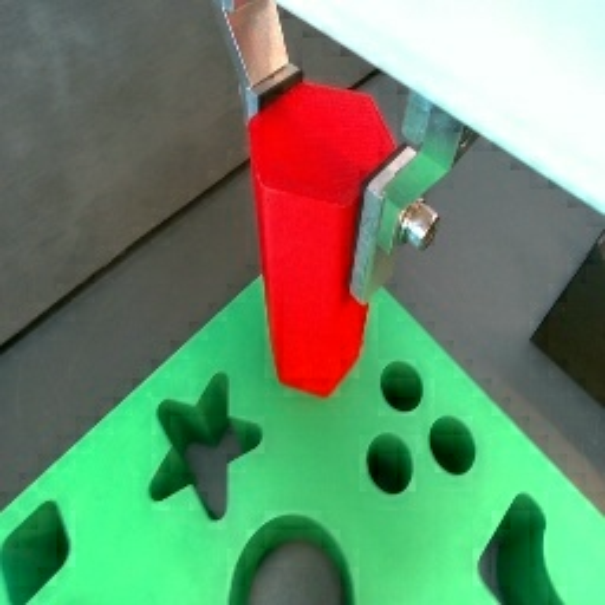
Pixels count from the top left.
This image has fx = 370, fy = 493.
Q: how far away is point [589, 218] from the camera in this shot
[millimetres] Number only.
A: 302
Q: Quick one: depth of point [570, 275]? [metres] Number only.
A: 0.278
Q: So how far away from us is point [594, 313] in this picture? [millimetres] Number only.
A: 211
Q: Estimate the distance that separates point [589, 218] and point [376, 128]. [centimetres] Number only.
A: 27.6
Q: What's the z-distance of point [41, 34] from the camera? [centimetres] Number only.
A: 26.0
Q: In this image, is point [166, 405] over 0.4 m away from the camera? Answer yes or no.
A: no
